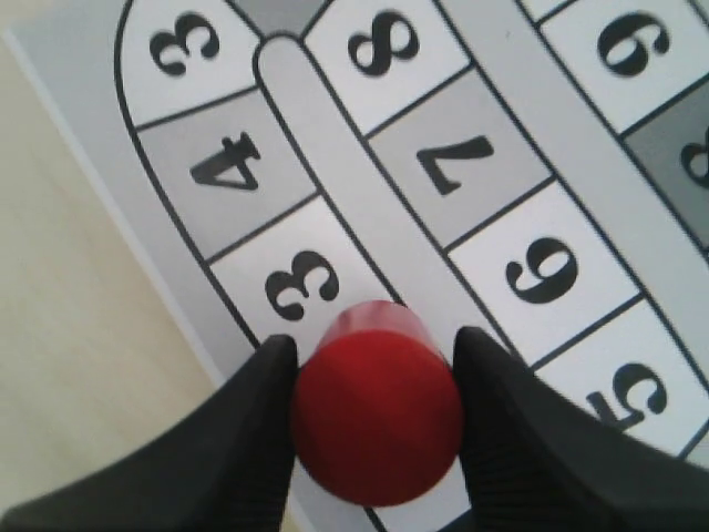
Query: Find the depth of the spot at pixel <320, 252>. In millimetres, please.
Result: Approx. 184 millimetres
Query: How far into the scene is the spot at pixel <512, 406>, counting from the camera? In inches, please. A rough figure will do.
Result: Approx. 3 inches
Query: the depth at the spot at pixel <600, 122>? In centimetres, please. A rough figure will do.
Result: Approx. 18 centimetres
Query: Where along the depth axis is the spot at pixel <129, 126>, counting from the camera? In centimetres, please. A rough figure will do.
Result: Approx. 19 centimetres
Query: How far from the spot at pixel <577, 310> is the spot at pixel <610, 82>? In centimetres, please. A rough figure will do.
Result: Approx. 8 centimetres
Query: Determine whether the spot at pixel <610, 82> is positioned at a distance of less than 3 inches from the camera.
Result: No
